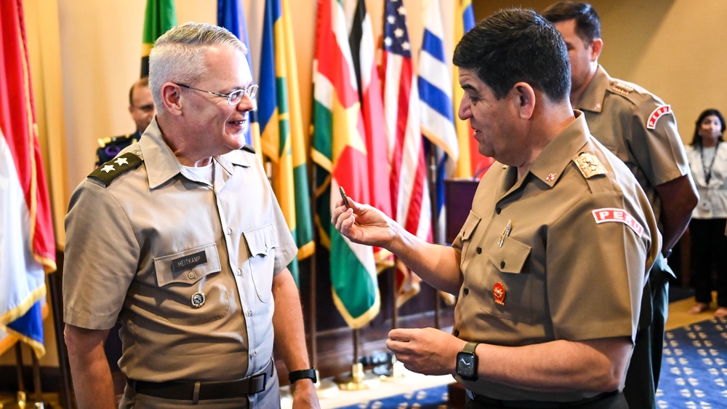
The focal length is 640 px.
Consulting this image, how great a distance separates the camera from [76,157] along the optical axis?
3.57 m

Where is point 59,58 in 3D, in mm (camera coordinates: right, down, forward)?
(-1644, -789, 3490)

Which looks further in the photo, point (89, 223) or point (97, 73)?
point (97, 73)

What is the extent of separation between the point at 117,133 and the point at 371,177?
149 centimetres

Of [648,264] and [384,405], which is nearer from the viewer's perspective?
[648,264]

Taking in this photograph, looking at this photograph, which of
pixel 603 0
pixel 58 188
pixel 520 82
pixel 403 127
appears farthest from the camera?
pixel 603 0

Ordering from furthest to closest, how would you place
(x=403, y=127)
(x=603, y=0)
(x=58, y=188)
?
(x=603, y=0), (x=403, y=127), (x=58, y=188)

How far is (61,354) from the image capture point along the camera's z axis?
11.5 ft

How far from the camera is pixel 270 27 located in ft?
12.3

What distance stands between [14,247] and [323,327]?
1.87 m

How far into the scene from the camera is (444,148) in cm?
423

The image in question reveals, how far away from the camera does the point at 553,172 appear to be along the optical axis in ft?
4.31

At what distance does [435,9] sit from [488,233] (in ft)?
10.3

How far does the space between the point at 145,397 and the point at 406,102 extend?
3.00 m

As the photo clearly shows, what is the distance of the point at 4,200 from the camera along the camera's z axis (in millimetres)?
3143

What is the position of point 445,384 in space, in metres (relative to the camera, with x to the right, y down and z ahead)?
(0.49, 1.09, 3.89)

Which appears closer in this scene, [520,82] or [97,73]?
[520,82]

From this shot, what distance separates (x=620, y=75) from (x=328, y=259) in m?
4.55

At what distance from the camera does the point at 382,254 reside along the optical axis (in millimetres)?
4000

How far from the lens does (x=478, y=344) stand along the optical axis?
1293mm

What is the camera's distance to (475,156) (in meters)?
4.40

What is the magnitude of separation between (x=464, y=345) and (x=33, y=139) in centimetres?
278

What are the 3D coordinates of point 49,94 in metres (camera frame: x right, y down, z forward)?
(-1.68, -0.59, 3.45)
